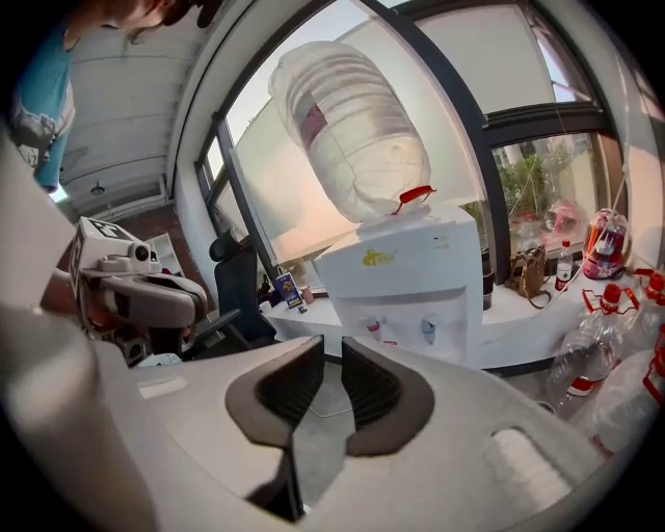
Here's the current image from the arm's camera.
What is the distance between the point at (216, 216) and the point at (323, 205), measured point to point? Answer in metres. Roughly 1.77 metres.
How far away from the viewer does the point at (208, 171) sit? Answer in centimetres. The depth is 168 centimetres.
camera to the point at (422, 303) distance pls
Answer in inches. It's roughly 10 inches from the lens.
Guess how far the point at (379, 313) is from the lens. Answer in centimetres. Approximately 33 centimetres.
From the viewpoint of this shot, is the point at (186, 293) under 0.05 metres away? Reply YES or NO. NO
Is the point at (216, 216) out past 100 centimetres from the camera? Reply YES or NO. YES
